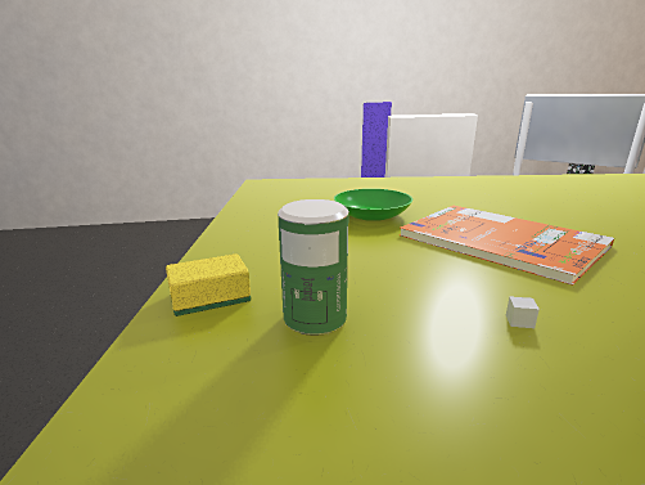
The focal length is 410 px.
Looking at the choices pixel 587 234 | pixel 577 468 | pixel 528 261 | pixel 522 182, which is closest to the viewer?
pixel 577 468

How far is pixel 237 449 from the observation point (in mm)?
273

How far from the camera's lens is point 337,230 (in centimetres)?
36.6

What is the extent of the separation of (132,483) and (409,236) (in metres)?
0.501

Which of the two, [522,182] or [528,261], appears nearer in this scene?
[528,261]

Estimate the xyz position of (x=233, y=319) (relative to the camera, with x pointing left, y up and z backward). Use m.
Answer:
(0.096, -0.083, -0.428)

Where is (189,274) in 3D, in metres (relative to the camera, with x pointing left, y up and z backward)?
(0.147, -0.036, -0.442)

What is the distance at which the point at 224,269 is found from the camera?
1.489ft

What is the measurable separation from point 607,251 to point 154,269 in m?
2.089

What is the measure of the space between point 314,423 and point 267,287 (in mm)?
224

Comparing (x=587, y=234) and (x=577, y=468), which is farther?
(x=587, y=234)

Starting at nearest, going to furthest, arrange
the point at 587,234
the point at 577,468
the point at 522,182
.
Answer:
the point at 577,468
the point at 587,234
the point at 522,182

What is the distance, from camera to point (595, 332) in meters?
0.408

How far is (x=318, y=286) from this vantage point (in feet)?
1.237

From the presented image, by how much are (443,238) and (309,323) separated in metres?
0.299

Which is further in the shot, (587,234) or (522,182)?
(522,182)

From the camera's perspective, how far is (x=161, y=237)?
8.779ft

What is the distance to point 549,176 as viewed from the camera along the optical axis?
3.355 ft

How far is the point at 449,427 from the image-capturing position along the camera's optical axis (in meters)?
0.295

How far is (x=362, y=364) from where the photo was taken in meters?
0.360

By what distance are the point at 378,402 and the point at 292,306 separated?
0.401 ft

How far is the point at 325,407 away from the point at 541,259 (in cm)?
37.1

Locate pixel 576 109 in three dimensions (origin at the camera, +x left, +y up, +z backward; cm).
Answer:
(-96.6, 50.3, -165.8)
